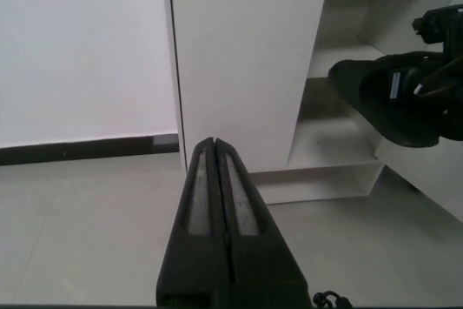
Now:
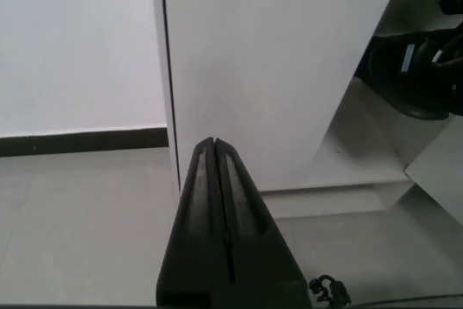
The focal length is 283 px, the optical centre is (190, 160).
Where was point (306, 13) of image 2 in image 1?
[268, 23]
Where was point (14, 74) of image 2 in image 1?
[55, 89]
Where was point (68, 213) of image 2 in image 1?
[93, 203]
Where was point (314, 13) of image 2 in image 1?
[273, 23]
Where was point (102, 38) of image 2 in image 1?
[125, 59]
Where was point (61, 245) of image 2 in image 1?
[87, 227]
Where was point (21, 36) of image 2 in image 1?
[64, 59]
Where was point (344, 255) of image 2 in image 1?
[331, 231]
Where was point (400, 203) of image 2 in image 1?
[379, 190]
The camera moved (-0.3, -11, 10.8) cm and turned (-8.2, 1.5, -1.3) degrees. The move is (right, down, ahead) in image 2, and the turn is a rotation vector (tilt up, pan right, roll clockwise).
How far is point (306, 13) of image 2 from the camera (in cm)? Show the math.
In image 1: (268, 23)
Lens distortion: small
Without the rotation = (268, 23) rotated by (8.2, -1.5, 1.3) degrees = (270, -28)
Shift in y = -28 - 13 = -41 px
Pixels from centre = -28 - 160 = -188 px
Depth = (focal length × move down - pixels from centre × move ahead) / shift = (283 × (-11) - (-188) × 10.8) / (-41) = (-3113 - (-2030.4)) / (-41) = -1082.6 / (-41) = 26.4 cm
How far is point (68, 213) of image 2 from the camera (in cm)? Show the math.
In image 1: (93, 203)
Lens distortion: small
Without the rotation = (93, 203) rotated by (8.2, -1.5, 1.3) degrees = (85, 160)
Shift in y = 160 - 213 = -53 px
Pixels from centre = 160 - 160 = 0 px
Depth = (focal length × move down - pixels from centre × move ahead) / shift = (283 × (-11) - 0 × 10.8) / (-53) = (-3113 - 0) / (-53) = -3113 / (-53) = 58.7 cm
